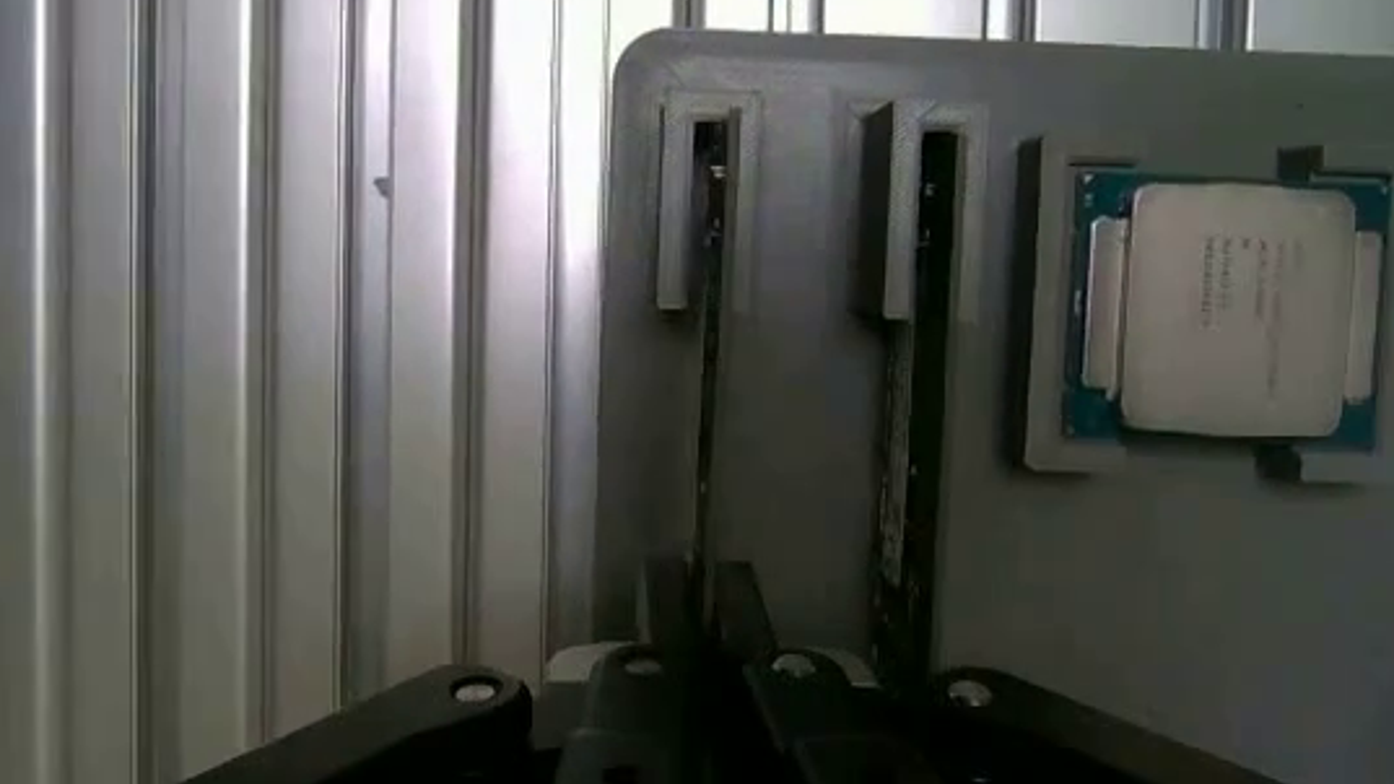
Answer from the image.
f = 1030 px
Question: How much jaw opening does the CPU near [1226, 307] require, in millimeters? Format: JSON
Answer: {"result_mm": 51}

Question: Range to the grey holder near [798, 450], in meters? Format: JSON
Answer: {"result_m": 0.185}

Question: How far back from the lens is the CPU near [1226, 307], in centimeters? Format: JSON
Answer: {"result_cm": 16.8}

